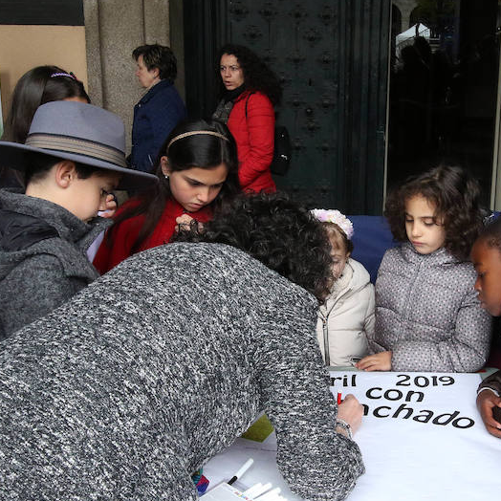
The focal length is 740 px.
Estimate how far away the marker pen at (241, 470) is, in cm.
178.0
